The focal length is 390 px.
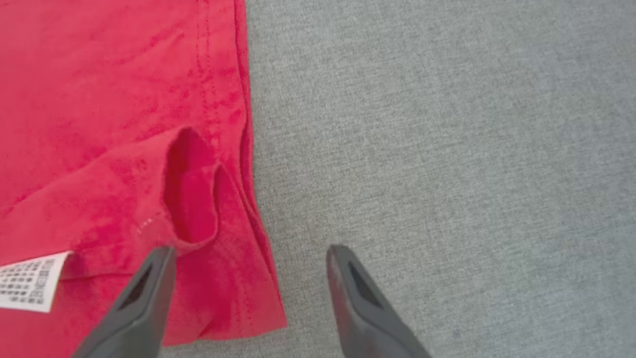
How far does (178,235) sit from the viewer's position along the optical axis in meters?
0.13

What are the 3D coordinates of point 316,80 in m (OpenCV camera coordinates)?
(-0.001, -0.044, 0.179)

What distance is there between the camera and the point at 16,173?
0.14 meters

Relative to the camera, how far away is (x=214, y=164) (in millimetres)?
147

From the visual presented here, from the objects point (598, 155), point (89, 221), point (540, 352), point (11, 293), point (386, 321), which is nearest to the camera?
point (386, 321)

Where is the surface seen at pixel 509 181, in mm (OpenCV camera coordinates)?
(81, 2, 177)

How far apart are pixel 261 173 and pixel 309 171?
0.02 meters

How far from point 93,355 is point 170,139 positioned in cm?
9.1

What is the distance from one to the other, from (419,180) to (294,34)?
8.8 centimetres

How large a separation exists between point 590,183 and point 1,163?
252 mm

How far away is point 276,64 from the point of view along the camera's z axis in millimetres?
181

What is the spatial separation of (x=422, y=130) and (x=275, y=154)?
65 millimetres

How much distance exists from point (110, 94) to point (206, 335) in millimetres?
110

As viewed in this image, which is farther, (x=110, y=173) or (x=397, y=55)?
(x=397, y=55)

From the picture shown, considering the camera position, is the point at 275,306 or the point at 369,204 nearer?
the point at 275,306

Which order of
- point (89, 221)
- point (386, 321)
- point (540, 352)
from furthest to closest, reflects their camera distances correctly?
point (540, 352)
point (89, 221)
point (386, 321)

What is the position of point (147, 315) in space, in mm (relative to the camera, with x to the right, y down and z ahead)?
(-37, 29, 76)

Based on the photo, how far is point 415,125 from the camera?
0.18 m

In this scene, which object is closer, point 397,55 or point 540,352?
point 540,352

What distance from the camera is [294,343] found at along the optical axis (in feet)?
0.48

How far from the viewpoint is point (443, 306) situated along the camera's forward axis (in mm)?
158

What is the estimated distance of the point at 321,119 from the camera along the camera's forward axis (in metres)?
0.17

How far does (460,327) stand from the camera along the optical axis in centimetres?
15.6
